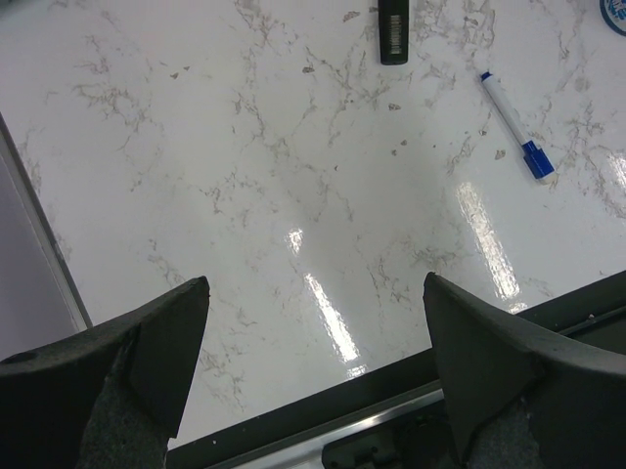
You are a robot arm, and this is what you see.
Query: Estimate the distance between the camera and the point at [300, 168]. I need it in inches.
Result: I'd say 14.0 inches.
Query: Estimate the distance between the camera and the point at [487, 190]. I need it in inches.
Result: I'd say 13.6 inches.
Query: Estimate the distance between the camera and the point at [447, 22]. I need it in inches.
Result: I'd say 13.4 inches.
